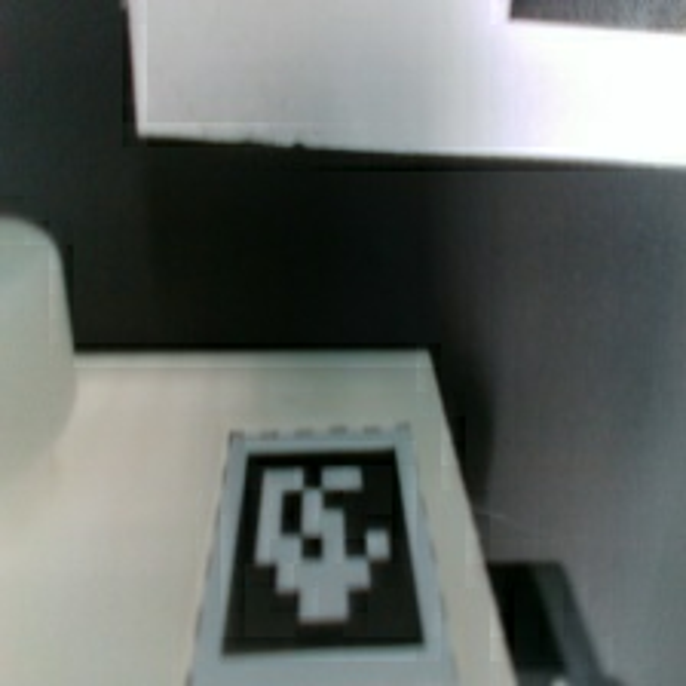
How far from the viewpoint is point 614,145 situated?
75 mm

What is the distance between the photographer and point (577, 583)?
0.10 m

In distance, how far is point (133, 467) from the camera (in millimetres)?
62

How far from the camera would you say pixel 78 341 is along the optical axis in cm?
7.8

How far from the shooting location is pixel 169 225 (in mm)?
74

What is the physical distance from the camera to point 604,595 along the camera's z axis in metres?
0.10

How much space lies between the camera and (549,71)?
7.1 centimetres

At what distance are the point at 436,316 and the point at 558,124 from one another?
0.03 metres

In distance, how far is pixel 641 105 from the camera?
0.07 meters

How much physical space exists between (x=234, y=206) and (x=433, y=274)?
3.2 centimetres

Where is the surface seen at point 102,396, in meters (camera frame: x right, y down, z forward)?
(-0.036, 0.005, 0.071)

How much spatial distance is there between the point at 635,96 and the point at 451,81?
28mm

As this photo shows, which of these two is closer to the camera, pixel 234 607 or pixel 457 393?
pixel 234 607

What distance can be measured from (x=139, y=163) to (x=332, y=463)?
0.04 meters

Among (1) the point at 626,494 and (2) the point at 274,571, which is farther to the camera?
(1) the point at 626,494

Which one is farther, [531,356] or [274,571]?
[531,356]

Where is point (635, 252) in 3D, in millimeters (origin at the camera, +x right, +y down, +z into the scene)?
(47, -8, 80)

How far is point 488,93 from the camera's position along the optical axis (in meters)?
0.07

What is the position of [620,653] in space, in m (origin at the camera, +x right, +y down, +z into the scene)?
(0.057, 0.037, 0.101)

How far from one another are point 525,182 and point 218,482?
52mm

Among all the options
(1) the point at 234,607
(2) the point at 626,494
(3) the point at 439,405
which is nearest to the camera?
(1) the point at 234,607

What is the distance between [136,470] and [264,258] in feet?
0.09

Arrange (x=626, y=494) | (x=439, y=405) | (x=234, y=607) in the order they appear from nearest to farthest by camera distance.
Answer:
(x=234, y=607) → (x=439, y=405) → (x=626, y=494)
